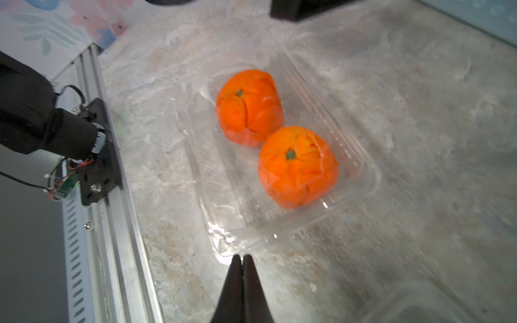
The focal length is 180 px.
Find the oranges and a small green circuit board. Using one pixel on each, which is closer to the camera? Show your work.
Oranges: at (249, 107), depth ≈ 18.3 cm
Small green circuit board: at (65, 186), depth ≈ 30.9 cm
Compare the depths: 18.3 < 30.9
Closer to the camera: oranges
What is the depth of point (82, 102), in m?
0.390
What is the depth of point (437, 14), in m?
0.210
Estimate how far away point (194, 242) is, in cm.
22.1
